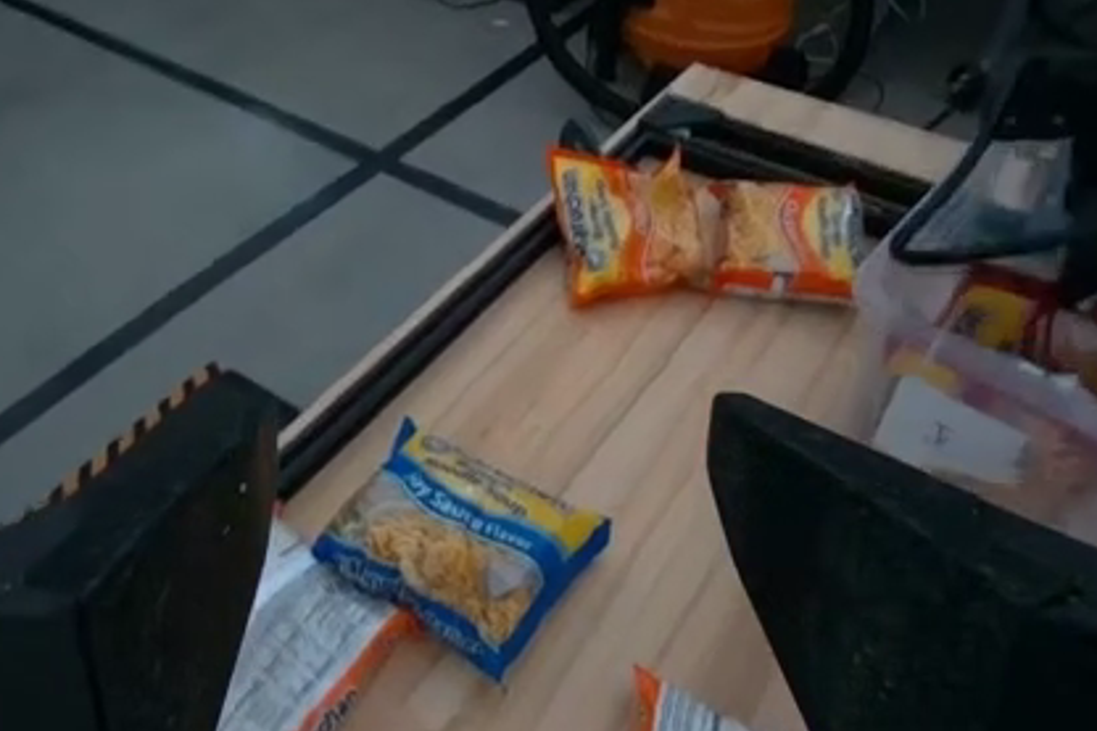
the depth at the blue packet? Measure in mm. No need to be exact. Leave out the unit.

444

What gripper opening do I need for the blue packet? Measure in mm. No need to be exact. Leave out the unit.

119

